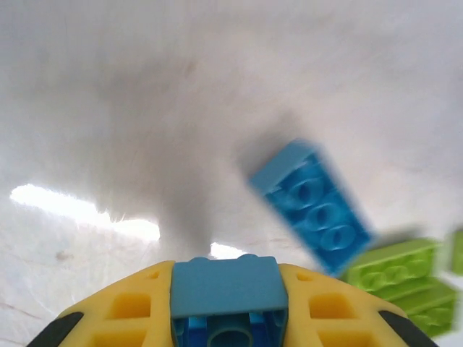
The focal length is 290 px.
Check whether the blue brick near (294, 182) measures more than 0.53 inches from side to side. Answer in JSON.
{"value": true}

What's the real length of the blue brick near (294, 182), longest dimension? Answer in inches. Answer in JSON.
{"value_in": 2.6}

From the blue brick near (294, 182), how far is the green brick near (394, 271)? Answer in inches. Answer in JSON.
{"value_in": 4.2}

How far back from the lens is the blue brick near (294, 182)? Answer in inches. Answer in JSON.
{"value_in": 4.8}

